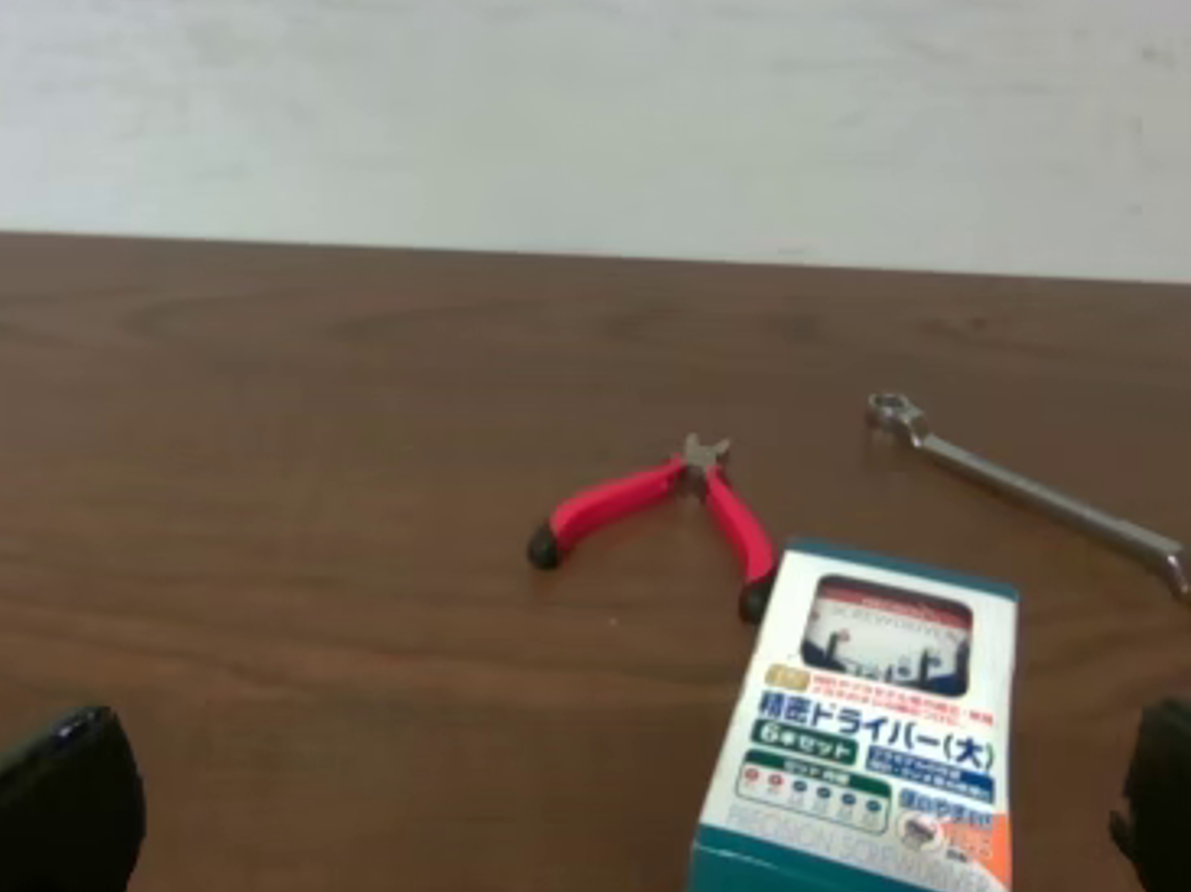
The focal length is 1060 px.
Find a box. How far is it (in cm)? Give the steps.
Position in the image: (857, 812)
Edges: (734, 722), (1006, 790)
Apparent size = √((1006 - 734)² + (790 - 722)²) = 280 px
Real size ≈ 7.2 cm
Depth = focal length · real size / apparent size = 1060 · 7.2 / 280 = 27.3 cm
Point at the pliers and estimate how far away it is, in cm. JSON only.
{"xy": [616, 499], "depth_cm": 40.5}
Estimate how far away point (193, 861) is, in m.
0.273
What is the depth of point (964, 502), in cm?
42.4
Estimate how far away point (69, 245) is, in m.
0.604
